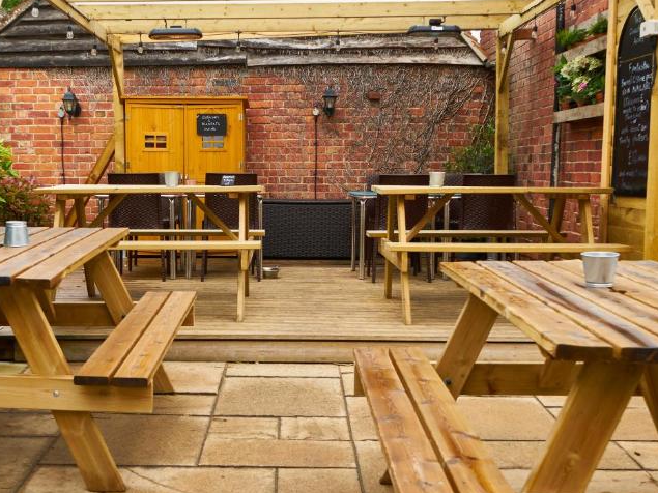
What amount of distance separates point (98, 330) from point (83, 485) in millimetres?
1792

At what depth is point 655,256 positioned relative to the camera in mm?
4564

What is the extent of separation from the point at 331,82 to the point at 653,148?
4497 millimetres

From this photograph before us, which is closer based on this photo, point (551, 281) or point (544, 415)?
point (551, 281)

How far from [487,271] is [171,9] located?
189 inches

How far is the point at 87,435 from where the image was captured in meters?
2.45

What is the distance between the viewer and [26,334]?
98.3 inches

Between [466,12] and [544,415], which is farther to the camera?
[466,12]

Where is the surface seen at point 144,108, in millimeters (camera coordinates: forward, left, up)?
(7668, 1784, 1338)

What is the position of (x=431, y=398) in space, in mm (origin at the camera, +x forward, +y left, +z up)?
(2209, -278, -414)

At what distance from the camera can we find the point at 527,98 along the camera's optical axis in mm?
7265

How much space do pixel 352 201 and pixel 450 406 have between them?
16.5 ft

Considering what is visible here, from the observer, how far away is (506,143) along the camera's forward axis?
25.3ft

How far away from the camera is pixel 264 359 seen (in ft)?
13.7

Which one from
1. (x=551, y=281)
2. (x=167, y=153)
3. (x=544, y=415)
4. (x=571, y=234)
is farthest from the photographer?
(x=167, y=153)

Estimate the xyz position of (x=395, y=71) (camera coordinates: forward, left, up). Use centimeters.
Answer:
(846, -68, 182)

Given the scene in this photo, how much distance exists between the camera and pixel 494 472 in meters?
1.74

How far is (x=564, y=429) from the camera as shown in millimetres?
1805

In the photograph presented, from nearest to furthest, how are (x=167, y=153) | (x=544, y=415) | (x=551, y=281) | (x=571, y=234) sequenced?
1. (x=551, y=281)
2. (x=544, y=415)
3. (x=571, y=234)
4. (x=167, y=153)

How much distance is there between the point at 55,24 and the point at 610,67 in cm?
579

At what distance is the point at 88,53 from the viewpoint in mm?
8400

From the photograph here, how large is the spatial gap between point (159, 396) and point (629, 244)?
3.07 meters
